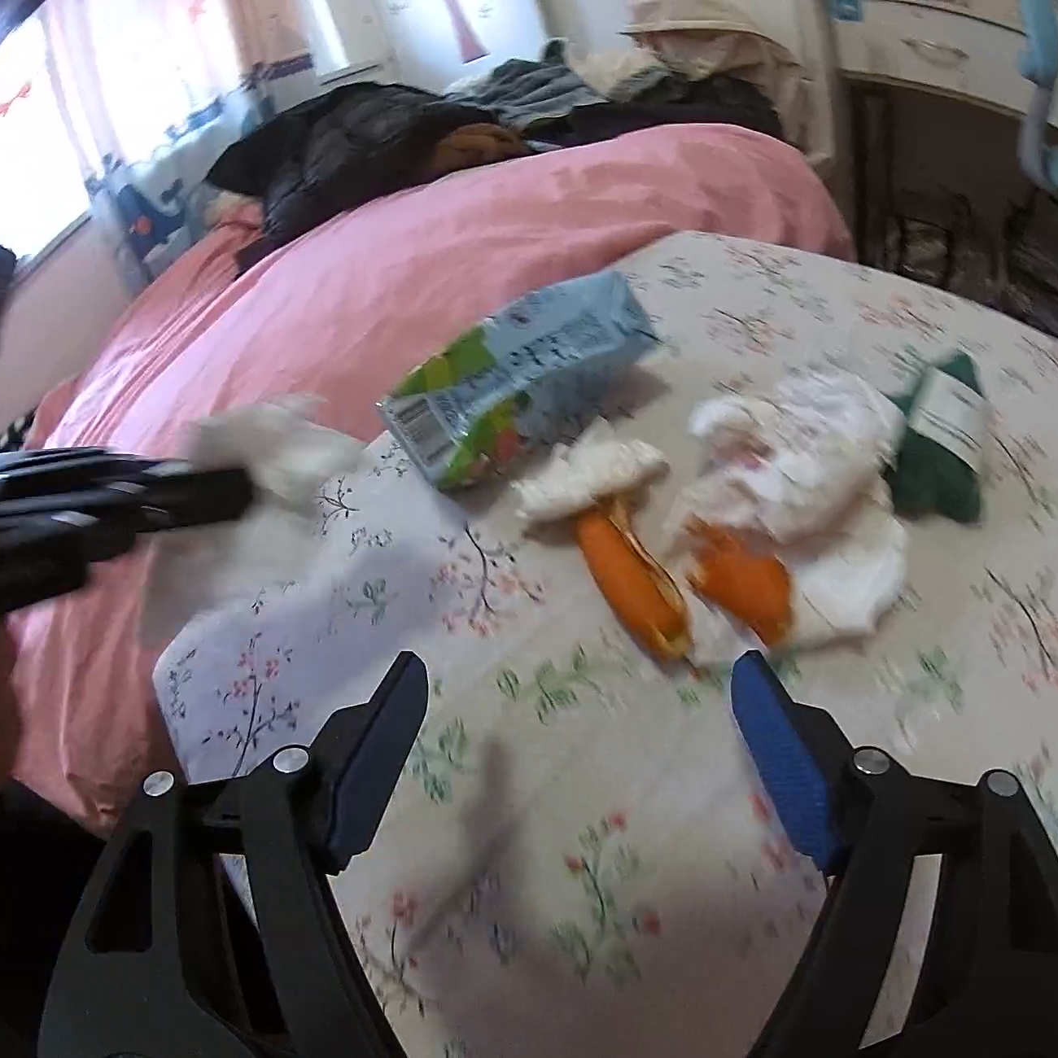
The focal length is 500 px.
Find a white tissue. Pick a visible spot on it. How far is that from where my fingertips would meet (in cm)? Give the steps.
Where the fingertips would meet: pixel (580, 668), depth ≈ 12.9 cm
White tissue: pixel (603, 465), depth ≈ 19.3 cm
Ahead = object depth − fingertip depth = 19.3 − 12.9 = 6.4 cm
Right of the fingertips ≈ 1.0 cm
Down from the fingertips ≈ -6.2 cm
Total distance = √(ahead² + right² + down²) = √(6.4² + 1.0² + (-6.2)²) = 9.0 cm
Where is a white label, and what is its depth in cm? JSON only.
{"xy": [951, 413], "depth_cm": 13.9}
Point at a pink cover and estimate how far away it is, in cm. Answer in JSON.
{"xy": [350, 306], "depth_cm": 29.1}
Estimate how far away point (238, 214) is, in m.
0.80
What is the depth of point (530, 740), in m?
0.14
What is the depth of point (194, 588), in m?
0.12
